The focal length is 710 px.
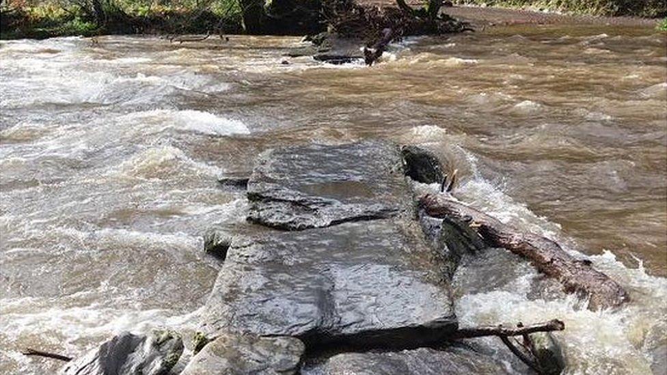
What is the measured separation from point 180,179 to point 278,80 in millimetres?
6554

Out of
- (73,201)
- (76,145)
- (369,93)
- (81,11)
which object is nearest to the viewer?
(73,201)

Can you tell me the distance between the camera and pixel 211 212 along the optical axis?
18.2 feet

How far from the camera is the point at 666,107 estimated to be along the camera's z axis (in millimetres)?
9750

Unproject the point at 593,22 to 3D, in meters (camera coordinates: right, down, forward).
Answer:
(8.41, -5.35, 23.09)

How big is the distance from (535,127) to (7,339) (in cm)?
682

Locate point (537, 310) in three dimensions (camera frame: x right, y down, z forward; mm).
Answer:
(1162, 701, 4066)

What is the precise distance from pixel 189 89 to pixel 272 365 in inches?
353

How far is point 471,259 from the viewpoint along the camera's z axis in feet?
15.6

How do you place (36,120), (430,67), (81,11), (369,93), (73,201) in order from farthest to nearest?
1. (81,11)
2. (430,67)
3. (369,93)
4. (36,120)
5. (73,201)

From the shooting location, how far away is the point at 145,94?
428 inches

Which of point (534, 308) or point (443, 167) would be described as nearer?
point (534, 308)

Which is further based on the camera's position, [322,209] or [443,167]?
[443,167]

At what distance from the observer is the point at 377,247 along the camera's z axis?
420 centimetres

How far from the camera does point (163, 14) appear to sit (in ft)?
75.8

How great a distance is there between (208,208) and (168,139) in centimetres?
246

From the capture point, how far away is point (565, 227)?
5.71 m

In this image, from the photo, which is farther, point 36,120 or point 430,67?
point 430,67

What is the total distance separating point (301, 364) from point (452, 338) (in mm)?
814

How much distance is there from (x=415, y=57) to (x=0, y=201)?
35.3ft

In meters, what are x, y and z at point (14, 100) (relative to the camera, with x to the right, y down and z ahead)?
(-4.82, -1.31, 10.79)

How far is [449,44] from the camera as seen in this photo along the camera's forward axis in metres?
17.7

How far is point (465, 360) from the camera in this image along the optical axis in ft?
11.0
